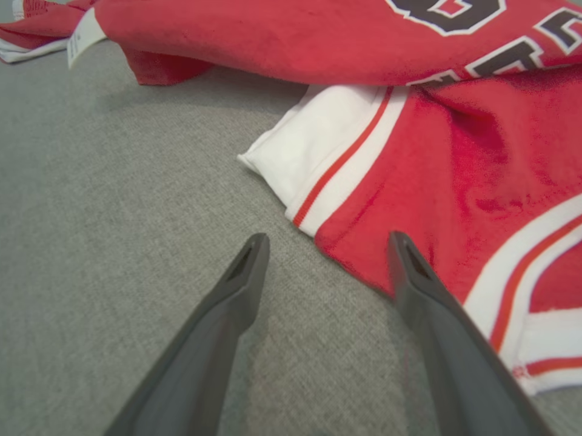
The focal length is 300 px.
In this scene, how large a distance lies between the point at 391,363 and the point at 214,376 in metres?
0.053

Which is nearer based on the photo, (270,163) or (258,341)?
(258,341)

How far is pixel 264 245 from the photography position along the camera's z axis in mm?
103

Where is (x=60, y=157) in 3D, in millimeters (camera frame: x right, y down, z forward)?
(-132, -35, 178)

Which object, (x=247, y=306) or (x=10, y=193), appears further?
(x=10, y=193)

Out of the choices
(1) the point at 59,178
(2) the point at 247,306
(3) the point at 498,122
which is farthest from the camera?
(1) the point at 59,178

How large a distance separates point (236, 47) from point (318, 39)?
41 millimetres

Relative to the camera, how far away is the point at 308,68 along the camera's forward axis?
0.462ft

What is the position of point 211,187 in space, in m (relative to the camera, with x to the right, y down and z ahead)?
(-0.037, -0.014, 0.144)

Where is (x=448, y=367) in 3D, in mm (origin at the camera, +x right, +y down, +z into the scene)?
(35, 33, 63)

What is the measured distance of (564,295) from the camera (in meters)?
0.086

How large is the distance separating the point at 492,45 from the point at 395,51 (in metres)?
0.042

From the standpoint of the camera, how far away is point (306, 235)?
121 mm

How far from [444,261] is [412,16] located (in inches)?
4.80

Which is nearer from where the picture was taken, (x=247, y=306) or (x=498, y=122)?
(x=247, y=306)

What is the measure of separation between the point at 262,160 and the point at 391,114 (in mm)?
62

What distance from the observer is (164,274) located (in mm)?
120

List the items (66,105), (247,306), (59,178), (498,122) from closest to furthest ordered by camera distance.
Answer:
(247,306)
(498,122)
(59,178)
(66,105)

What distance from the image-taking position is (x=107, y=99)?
0.210m

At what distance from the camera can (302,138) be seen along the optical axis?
13.2 cm

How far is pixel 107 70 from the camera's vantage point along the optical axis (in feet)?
0.781

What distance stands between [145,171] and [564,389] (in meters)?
0.189

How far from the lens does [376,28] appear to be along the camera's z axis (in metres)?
0.139
